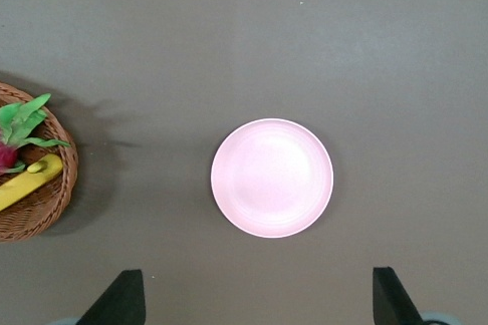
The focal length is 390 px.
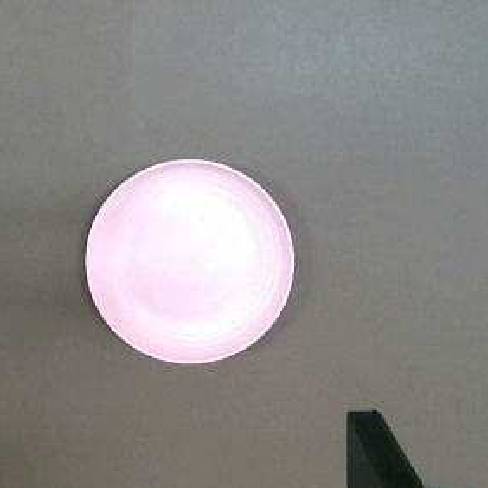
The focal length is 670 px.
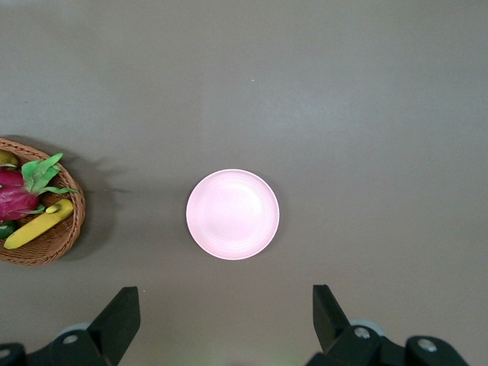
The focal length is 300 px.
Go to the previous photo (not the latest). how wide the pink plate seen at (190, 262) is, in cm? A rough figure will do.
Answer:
It measures about 20 cm.
